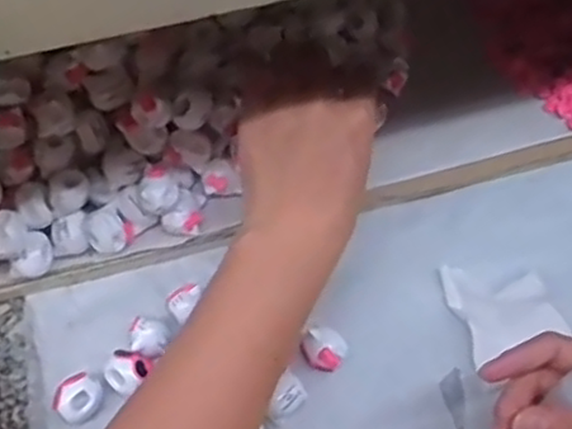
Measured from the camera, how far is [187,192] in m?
0.447

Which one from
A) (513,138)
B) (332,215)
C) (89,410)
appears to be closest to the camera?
(332,215)

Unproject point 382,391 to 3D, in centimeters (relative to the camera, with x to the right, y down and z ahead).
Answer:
(5.4, 10.0, 42.7)

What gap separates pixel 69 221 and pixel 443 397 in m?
0.231

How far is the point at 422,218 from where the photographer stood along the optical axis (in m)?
0.460

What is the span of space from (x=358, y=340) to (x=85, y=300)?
0.160 m

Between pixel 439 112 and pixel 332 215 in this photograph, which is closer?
pixel 332 215

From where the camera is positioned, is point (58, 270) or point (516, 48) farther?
point (516, 48)

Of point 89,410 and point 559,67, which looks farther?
point 559,67

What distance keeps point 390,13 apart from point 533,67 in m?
0.102

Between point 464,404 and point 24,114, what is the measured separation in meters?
0.290

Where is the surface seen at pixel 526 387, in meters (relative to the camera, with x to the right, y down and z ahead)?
(0.121, 0.087, 0.374)

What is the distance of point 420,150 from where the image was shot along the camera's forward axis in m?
0.486

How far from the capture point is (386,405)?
42.3 centimetres

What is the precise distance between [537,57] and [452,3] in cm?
6.7

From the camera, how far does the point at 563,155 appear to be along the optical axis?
47.4cm

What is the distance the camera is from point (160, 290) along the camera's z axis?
45.5 cm

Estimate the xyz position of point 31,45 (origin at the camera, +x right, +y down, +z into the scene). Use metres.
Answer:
(-0.084, -0.056, 0.262)

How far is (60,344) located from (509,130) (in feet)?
0.993

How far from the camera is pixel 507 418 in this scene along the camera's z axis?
0.364 metres

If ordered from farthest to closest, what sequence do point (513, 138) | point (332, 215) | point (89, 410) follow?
point (513, 138) → point (89, 410) → point (332, 215)

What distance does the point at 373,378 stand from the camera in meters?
0.430

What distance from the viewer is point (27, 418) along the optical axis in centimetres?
43.0
